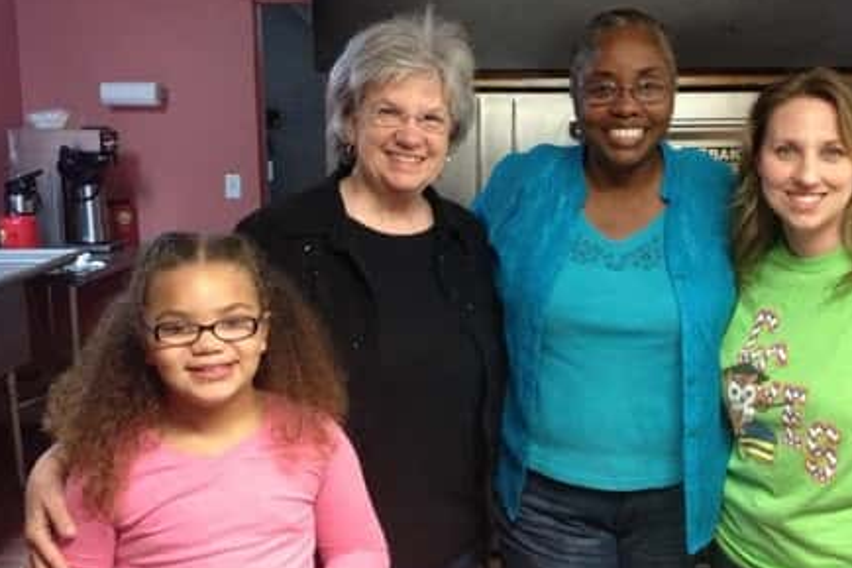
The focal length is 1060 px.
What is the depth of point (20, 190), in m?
4.727
